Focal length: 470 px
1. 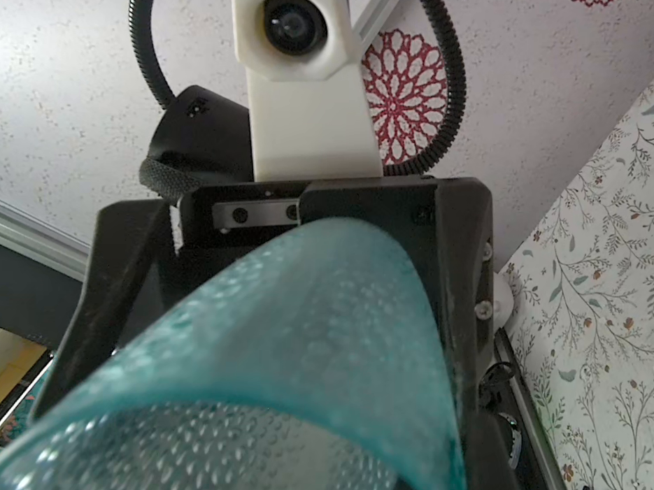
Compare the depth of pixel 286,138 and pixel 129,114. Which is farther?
Pixel 129,114
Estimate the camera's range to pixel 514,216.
73.7 centimetres
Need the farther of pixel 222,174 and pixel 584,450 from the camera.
Pixel 584,450
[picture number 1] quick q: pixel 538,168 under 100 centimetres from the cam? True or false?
True
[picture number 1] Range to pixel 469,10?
60.1 centimetres
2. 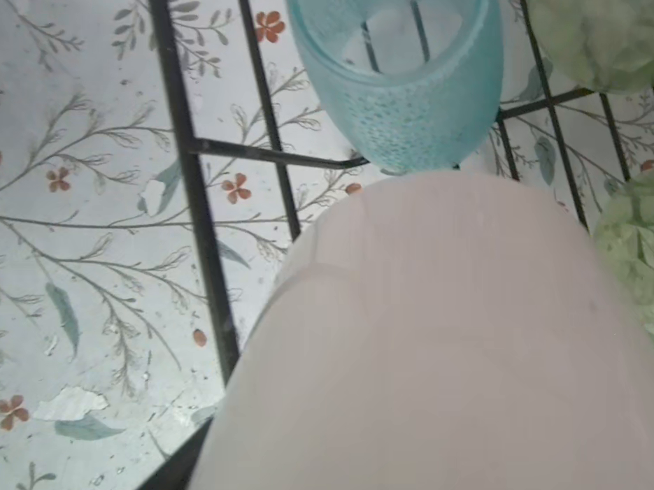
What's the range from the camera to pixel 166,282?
26.4 centimetres
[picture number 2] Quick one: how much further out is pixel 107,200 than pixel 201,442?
17.3 centimetres
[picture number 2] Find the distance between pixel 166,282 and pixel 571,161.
20.9 centimetres
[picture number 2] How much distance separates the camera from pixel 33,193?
27.8 centimetres
